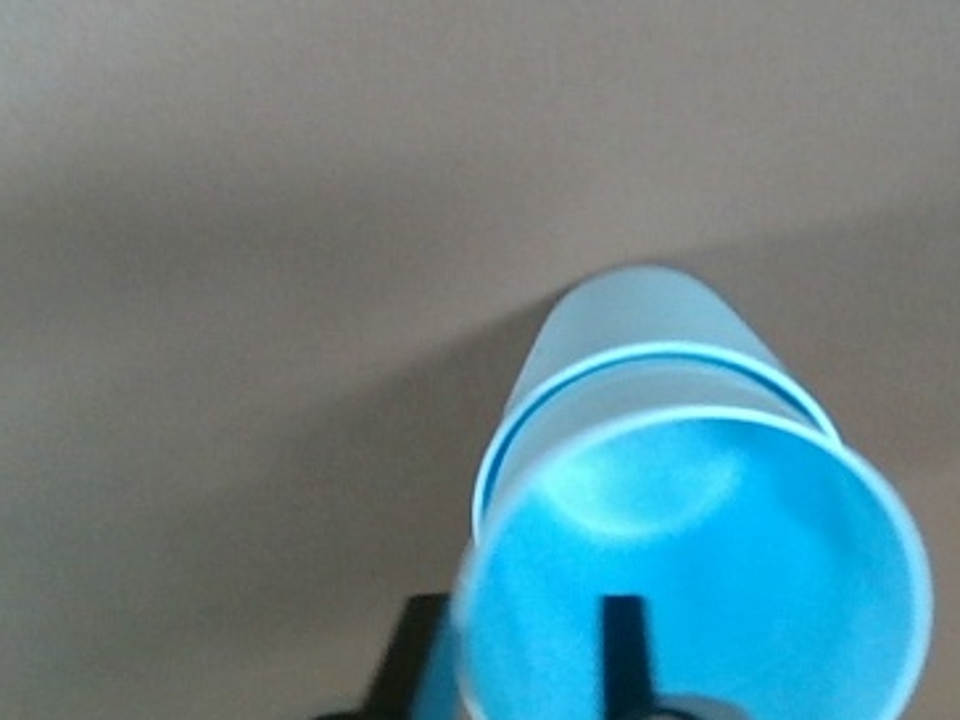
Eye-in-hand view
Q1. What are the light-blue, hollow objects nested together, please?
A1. Stacked cups

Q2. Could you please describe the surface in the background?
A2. A plain, greyish-brown surface

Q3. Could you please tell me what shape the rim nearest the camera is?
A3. Round, like a circle

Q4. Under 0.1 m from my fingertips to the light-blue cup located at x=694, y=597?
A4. Yes.

